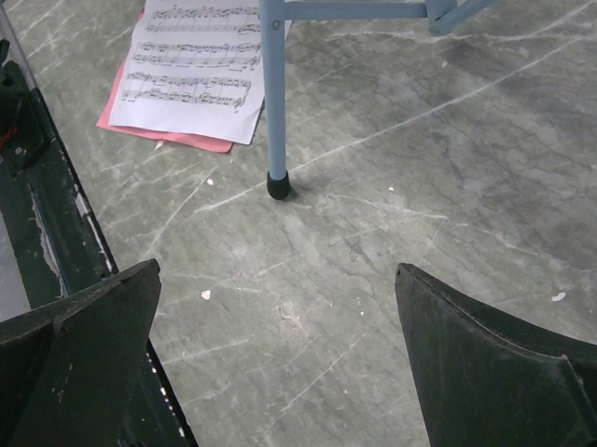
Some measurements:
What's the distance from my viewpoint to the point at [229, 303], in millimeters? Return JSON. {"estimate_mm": 345}
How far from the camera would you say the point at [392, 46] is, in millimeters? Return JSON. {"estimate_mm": 341}
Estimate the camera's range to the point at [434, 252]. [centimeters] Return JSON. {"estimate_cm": 28.8}
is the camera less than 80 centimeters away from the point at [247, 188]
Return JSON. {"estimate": true}
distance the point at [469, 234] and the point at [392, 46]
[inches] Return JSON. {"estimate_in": 6.8}
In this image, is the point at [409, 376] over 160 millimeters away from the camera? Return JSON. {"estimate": true}
